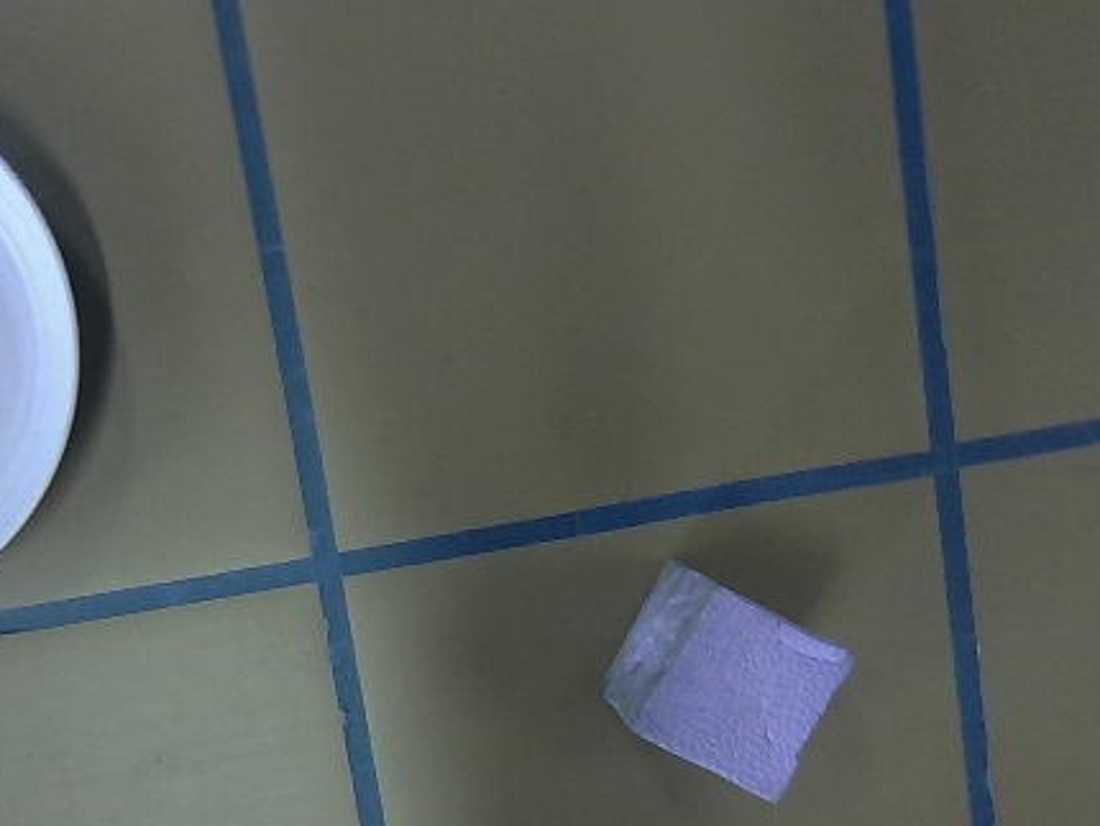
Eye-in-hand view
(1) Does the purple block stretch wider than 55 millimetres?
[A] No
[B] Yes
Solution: [B]
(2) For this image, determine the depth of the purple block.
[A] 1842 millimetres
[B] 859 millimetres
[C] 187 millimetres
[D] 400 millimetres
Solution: [D]
